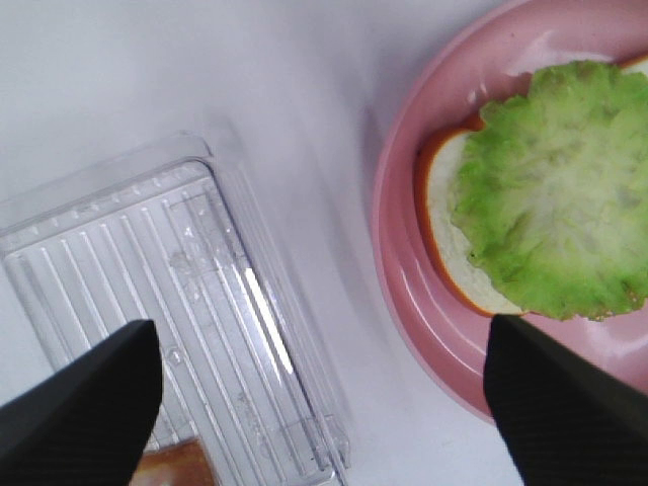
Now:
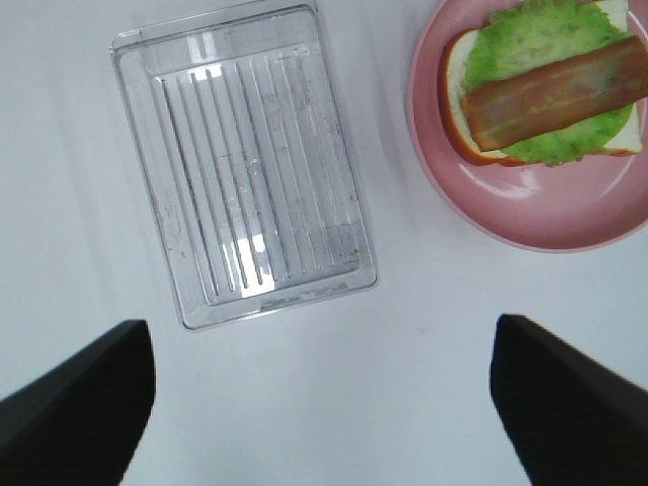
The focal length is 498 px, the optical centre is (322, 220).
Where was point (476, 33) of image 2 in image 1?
[464, 140]
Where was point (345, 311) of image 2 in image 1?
out of view
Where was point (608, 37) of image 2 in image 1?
out of view
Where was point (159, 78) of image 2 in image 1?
[17, 254]
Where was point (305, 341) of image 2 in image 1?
out of view
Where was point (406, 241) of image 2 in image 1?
[402, 425]
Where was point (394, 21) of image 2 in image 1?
[342, 123]
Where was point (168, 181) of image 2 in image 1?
hidden
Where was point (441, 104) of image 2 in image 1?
[426, 238]
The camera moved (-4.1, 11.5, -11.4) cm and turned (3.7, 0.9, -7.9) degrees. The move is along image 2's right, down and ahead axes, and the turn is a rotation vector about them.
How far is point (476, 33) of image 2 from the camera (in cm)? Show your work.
In image 1: (464, 140)
Lens distortion: small
Corrected for the turn = (464, 140) rotated by (-3.7, -0.9, 7.9) degrees = (462, 192)
Parallax in y = 192 - 33 = 159 px
Pixels from centre = 192 - 220 = -28 px
Depth = (focal length * move down - pixels from centre * move ahead) / parallax = (498 * 11.5 - (-28) * (-11.4)) / 159 = (5727 - 319.2) / 159 = 5407.8 / 159 = 34.0 cm
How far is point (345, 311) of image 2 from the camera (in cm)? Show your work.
In image 1: out of view, so can't triangulate
Depth by eye: about 37.4 cm
